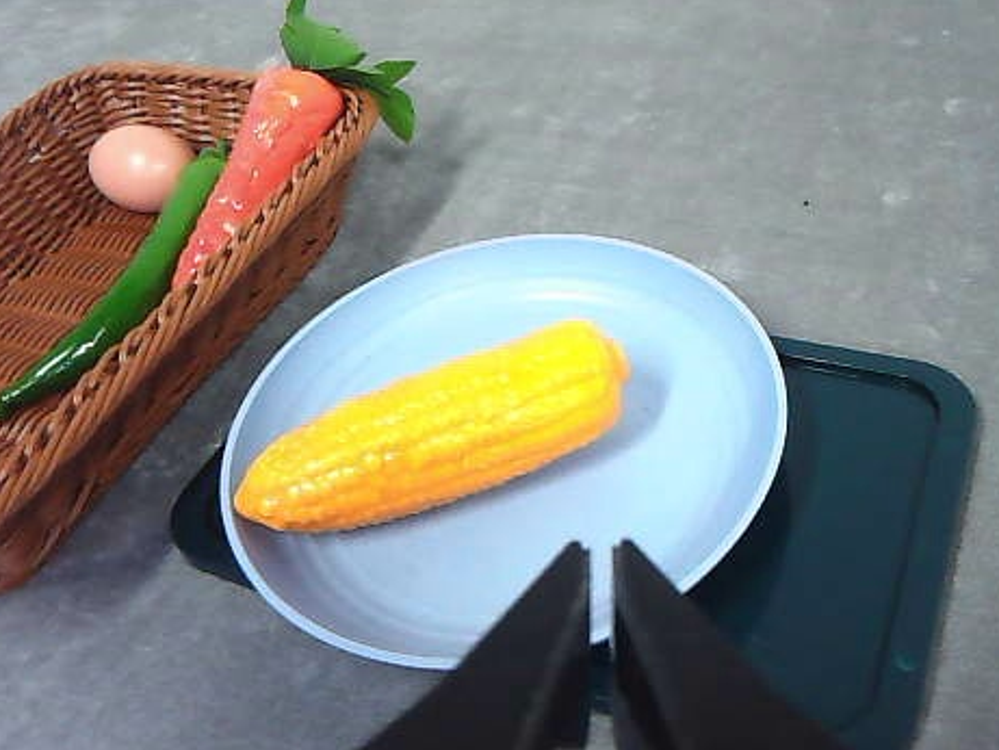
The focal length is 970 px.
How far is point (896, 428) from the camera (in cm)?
35.3
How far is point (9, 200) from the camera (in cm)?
48.5
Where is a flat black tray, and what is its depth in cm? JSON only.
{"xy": [872, 534], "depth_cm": 32.2}
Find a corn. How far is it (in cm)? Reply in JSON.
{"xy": [438, 428], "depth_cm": 31.8}
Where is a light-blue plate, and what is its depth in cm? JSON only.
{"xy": [720, 386], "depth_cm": 36.3}
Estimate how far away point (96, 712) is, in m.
0.316
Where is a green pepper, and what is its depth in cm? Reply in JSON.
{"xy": [113, 306], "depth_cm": 42.7}
